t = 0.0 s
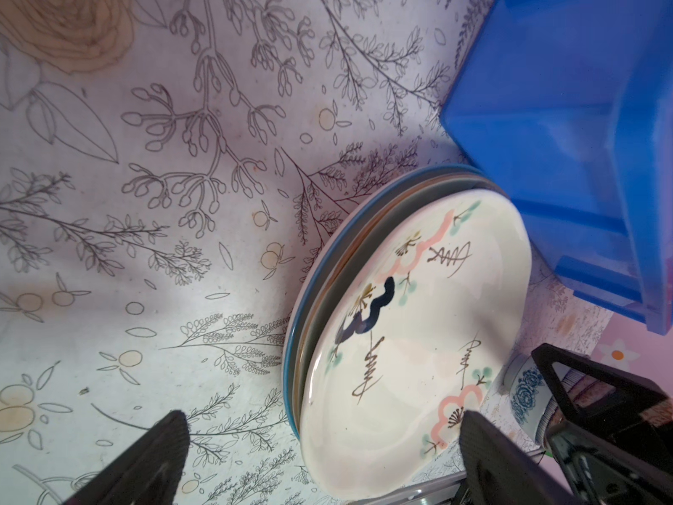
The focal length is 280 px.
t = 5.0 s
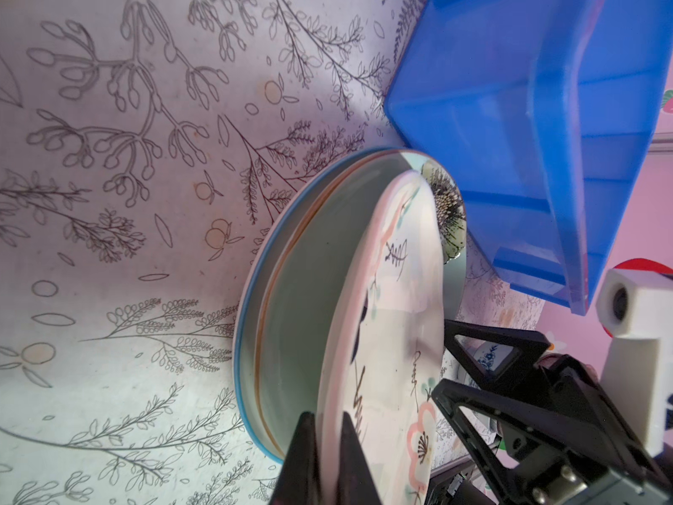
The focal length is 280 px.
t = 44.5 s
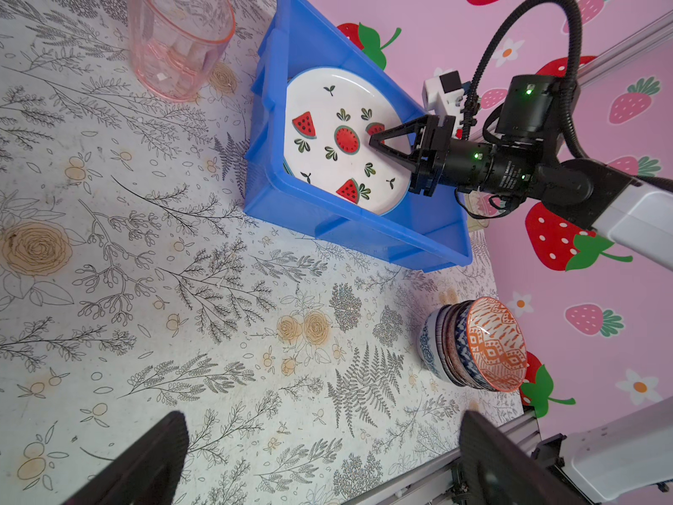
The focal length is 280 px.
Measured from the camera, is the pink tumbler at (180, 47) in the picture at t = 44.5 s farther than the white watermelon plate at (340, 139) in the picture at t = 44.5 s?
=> nope
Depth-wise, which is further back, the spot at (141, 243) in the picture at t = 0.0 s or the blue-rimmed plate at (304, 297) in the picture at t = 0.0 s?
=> blue-rimmed plate at (304, 297) in the picture at t = 0.0 s
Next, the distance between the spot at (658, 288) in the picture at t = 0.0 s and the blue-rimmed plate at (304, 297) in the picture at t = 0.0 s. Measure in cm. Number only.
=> 25.0
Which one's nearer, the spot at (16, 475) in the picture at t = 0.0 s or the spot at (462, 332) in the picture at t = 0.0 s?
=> spot at (16, 475) in the picture at t = 0.0 s
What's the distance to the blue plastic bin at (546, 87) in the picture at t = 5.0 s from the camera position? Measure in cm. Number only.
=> 11.3
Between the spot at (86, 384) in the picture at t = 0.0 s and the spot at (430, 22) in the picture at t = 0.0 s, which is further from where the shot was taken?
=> spot at (430, 22) in the picture at t = 0.0 s
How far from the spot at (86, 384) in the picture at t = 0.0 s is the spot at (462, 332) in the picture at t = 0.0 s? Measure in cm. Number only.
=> 23.0
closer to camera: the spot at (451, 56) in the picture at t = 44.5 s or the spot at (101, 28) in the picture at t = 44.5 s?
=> spot at (101, 28) in the picture at t = 44.5 s
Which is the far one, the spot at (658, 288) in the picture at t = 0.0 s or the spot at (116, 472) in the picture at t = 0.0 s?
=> spot at (658, 288) in the picture at t = 0.0 s
